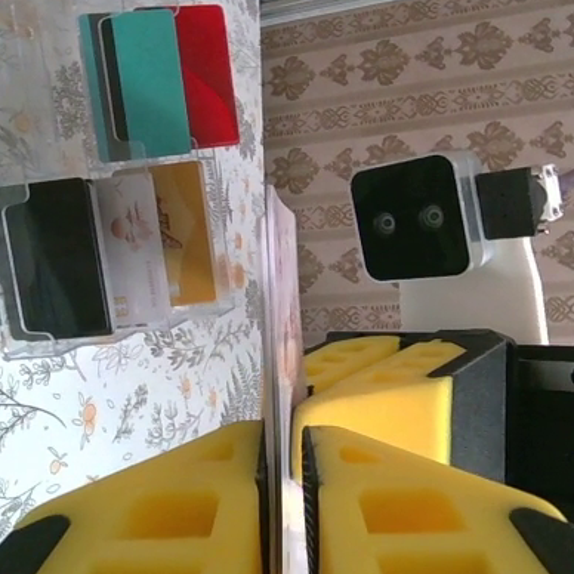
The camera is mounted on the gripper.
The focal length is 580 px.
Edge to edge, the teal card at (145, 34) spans 0.035 metres.
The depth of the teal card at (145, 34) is 0.336 metres.
